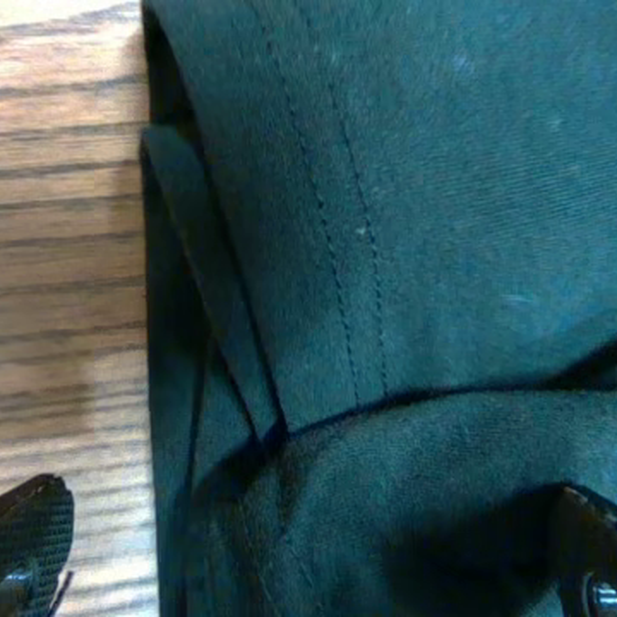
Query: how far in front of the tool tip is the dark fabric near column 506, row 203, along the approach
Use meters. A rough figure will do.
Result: Around 0.03 meters
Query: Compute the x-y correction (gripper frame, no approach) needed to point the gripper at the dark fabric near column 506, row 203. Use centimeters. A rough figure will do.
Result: 4 centimeters to the right and 4 centimeters up
